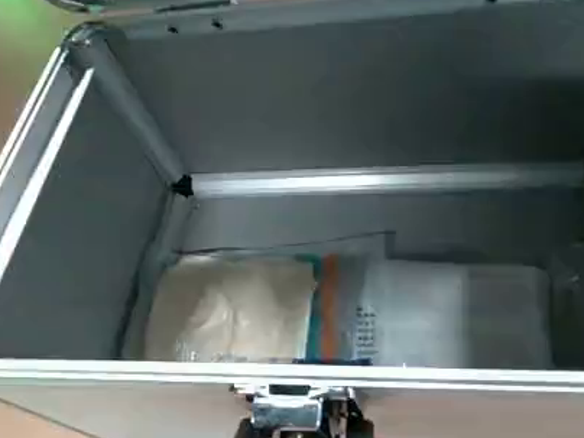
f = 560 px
Which of these is closer to the viewer: the spot at pixel column 330, row 307 or the spot at pixel column 367, row 414?
spot at pixel column 367, row 414
What's the range from the camera to the spot at pixel column 471, row 310, in cm? Leave out the unit.
25.6
What's the straight distance from the spot at pixel column 367, row 414 over to the spot at pixel column 9, row 434, in cm? Leave out the unit.
21.6
Find the real distance, not the image one, between the spot at pixel column 365, row 146 and the spot at pixel column 471, row 310. Measure in cm. Leave out the unit.
10.1
Work out how far the spot at pixel column 365, row 146 is from the camera's viewpoint. Measure in cm. Leave out the unit.
29.5
Say how far the spot at pixel column 567, row 162 is from the spot at pixel column 330, row 307. Measure in cm. Leave out the unit.
14.4
